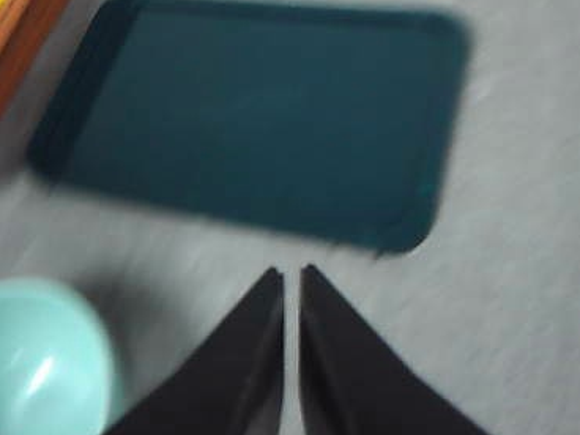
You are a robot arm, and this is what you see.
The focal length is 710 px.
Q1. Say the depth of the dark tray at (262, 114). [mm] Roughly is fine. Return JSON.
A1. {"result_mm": 441}

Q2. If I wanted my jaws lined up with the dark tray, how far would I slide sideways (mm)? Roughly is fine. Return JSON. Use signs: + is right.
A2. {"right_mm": -16}

